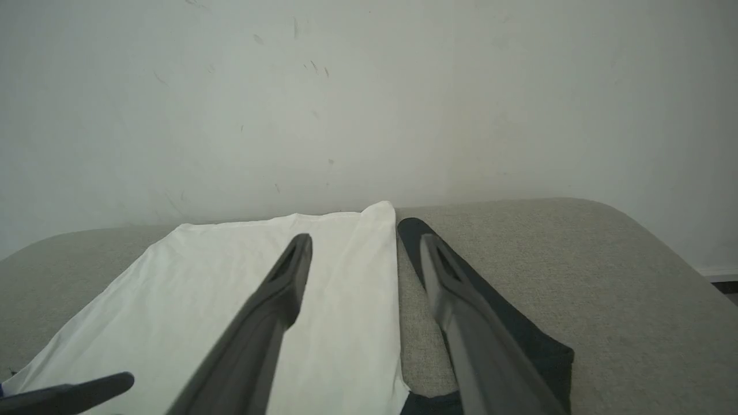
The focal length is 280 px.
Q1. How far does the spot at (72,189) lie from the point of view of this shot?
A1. 66.2 centimeters

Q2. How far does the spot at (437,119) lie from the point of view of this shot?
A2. 47.7 centimeters

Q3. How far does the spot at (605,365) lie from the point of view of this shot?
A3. 20.1 centimeters

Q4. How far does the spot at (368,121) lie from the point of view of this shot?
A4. 49.2 centimeters

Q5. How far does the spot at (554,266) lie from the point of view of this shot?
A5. 29.2 centimeters

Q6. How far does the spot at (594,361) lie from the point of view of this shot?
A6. 20.4 centimeters

